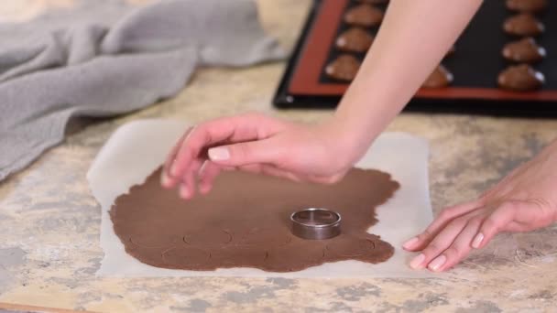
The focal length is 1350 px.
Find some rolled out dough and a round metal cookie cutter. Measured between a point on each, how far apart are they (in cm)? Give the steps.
Rolled out dough: at (250, 222), depth ≈ 119.4 cm
Round metal cookie cutter: at (316, 223), depth ≈ 117.0 cm
Gap in the image plane ≈ 5.8 cm
Depth gap = 119.4 - 117.0 = 2.4 cm
Distance = √(gap in the image plane² + depth gap²) = √(5.8² + 2.4²) = 6.3 cm
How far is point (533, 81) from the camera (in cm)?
146.5
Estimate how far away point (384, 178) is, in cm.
128.9
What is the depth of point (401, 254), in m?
1.128
